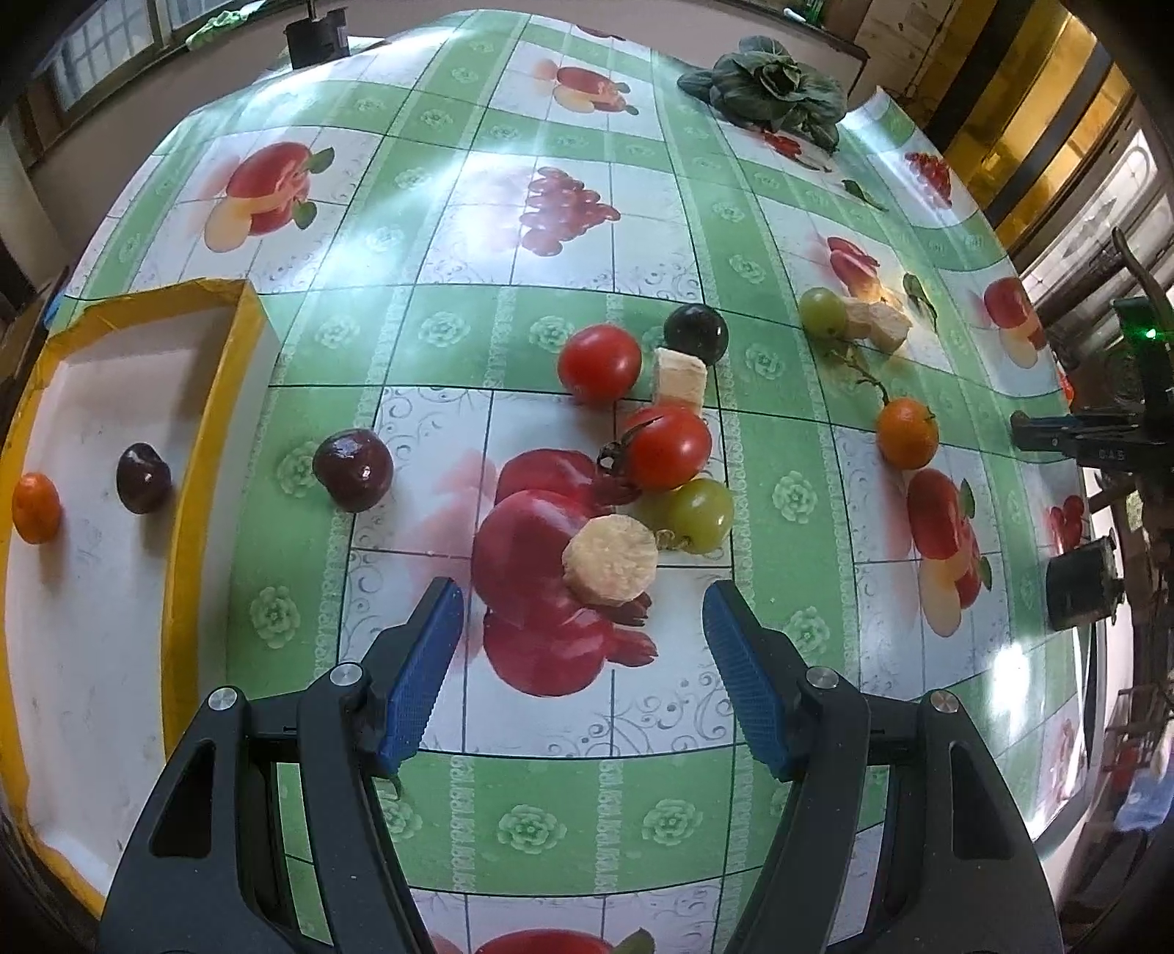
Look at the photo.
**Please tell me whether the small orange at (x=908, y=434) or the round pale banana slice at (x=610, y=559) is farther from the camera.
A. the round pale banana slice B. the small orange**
B

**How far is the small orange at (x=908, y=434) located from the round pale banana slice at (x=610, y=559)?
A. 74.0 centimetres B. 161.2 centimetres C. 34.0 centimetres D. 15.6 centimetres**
D

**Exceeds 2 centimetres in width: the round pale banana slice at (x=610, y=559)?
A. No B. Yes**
B

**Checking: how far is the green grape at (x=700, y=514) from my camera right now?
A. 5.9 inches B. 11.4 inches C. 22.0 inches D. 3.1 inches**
A

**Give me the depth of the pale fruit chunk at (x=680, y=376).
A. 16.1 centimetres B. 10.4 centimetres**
A

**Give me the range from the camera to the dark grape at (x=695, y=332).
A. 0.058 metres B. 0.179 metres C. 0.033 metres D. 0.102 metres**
B

